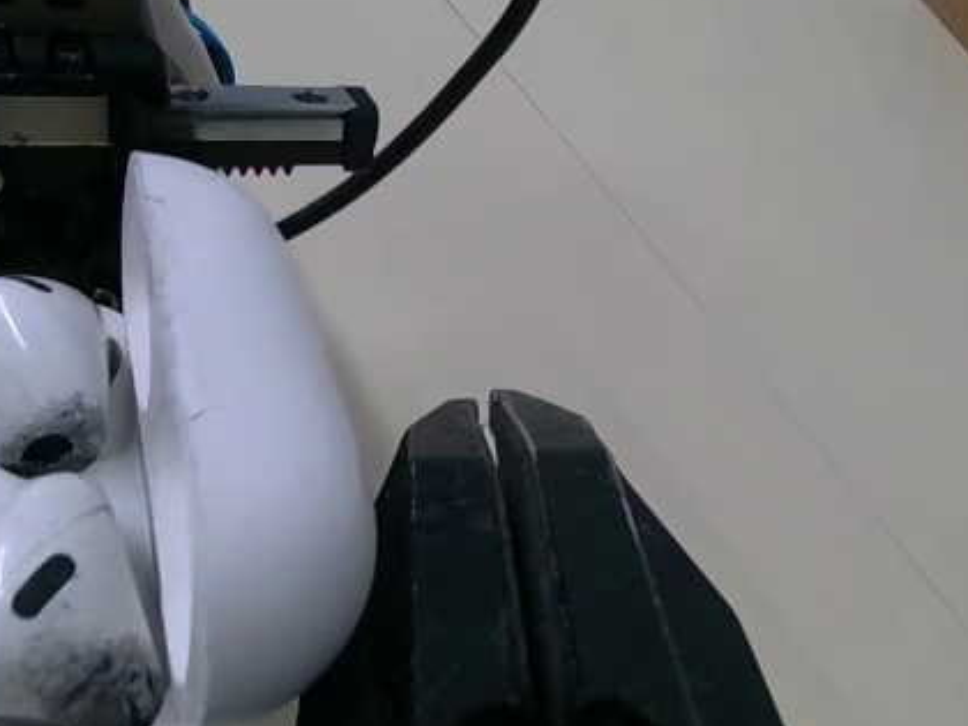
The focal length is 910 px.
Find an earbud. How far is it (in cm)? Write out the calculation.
Position in the image: (38, 637)
Opposite edges: (29, 720), (88, 483)
Size in pixels = √((88 − 29)² + (720 − 483)²) = 244 px
True size ≈ 1.7 cm
Distance from the camera = focal length × true size ÷ size in pixels = 910 × 1.7 ÷ 244 = 6.3 cm
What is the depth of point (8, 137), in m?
0.129
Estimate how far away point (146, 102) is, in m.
0.134
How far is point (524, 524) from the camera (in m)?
0.068
